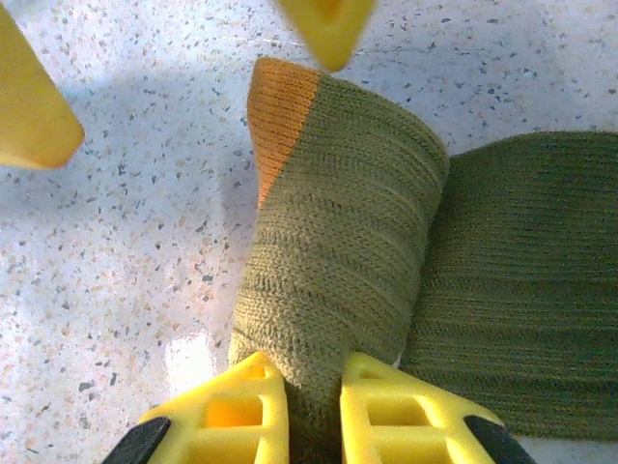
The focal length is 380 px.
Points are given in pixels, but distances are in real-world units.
Q1. Calculate the distance from pixel column 160, row 234 to pixel column 421, row 306.
A1. roughly 9.9 cm

Q2. Who is nearer to the camera, pixel column 230, row 65 or pixel column 520, row 432?
A2. pixel column 520, row 432

Q3. Compute the depth of pixel column 160, row 234 in camera coordinates.
A3. roughly 14.5 cm

Q4. Depth to pixel column 145, row 79, please.
A4. roughly 18.1 cm

Q5. What is the distance between the camera and pixel column 137, row 30?
A5. roughly 19.7 cm

Q6. Work out how far pixel column 137, row 347 is from the camera's viewpoint.
A6. roughly 12.9 cm

Q7. Next, the distance between pixel column 145, row 79 and pixel column 137, row 30.
A7. roughly 3.9 cm

